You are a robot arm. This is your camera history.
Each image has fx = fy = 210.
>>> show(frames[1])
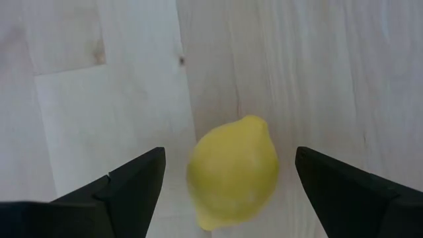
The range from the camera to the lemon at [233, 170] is 0.089 meters.
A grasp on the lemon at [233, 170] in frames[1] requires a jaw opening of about 0.042 meters.
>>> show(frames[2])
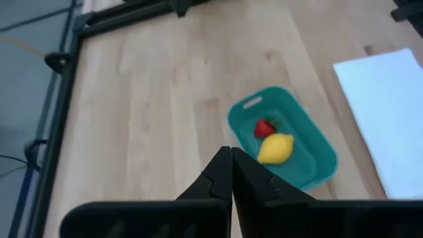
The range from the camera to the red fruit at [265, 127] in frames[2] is 0.333 meters.
